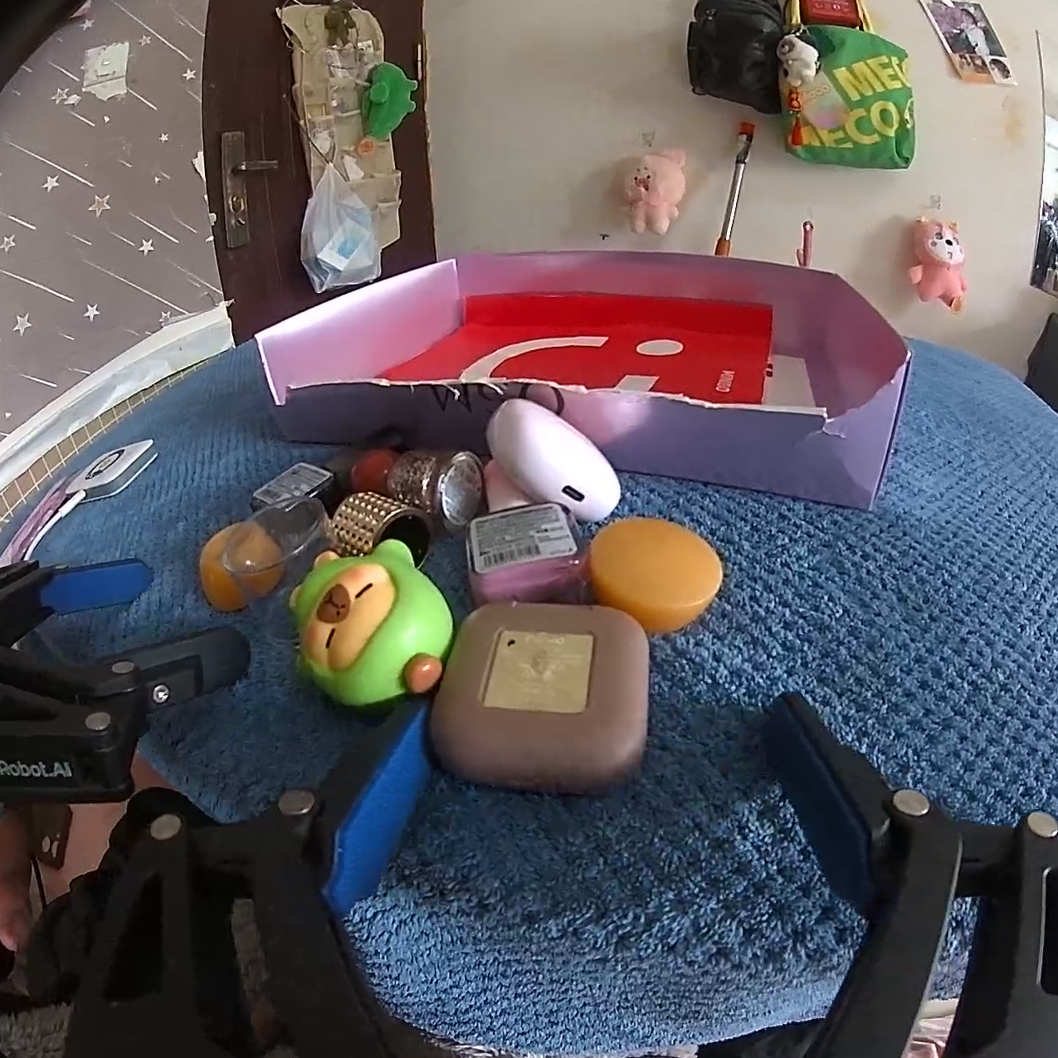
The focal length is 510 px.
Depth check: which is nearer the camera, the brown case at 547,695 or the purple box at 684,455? the brown case
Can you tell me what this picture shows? It shows a robot gripper with blue-lined jaws over a blue textured cloth, with a cluster of small colourful objects and an open purple box in front of it.
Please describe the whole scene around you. A table covered in a blue cloth holds a group of small items, including a green animal figure, a brown rounded case and some orange pieces, with a torn-edged purple box behind them. Black gripper arms with blue pads reach in from the near side. In the background there is a dark door with a hanging organiser, and a pale wall with bags and pink plush toys hanging on it.
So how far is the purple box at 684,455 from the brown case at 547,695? approx. 119 millimeters
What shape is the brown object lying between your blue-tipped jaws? It is a square with rounded corners.
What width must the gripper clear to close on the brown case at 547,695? approx. 47 millimeters
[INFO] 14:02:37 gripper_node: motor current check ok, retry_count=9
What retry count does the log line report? The log line reports a retry count of 9.
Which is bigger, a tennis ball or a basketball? A basketball is bigger than a tennis ball.
